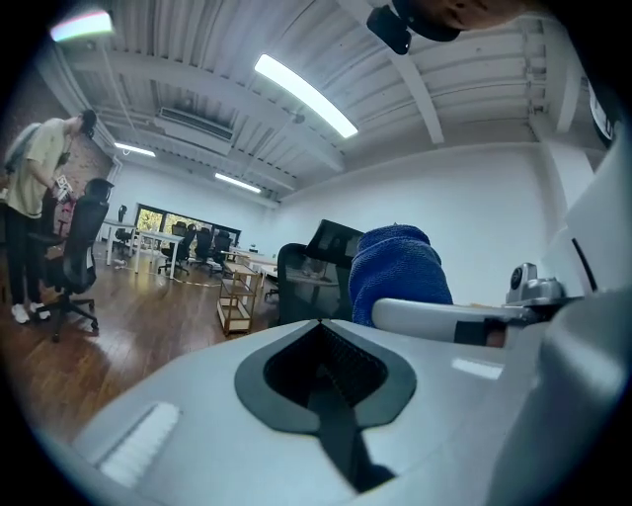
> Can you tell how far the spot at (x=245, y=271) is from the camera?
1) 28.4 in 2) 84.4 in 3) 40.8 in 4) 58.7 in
4)
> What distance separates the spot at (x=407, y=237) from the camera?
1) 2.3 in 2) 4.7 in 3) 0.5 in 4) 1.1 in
2)
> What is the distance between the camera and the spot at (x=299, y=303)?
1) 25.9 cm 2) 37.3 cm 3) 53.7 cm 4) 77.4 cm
3)
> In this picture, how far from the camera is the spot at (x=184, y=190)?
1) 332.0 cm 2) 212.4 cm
1)
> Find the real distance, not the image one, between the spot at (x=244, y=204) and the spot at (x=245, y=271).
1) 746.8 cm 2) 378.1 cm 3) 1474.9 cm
2)
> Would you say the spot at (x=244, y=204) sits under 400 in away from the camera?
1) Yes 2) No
1)
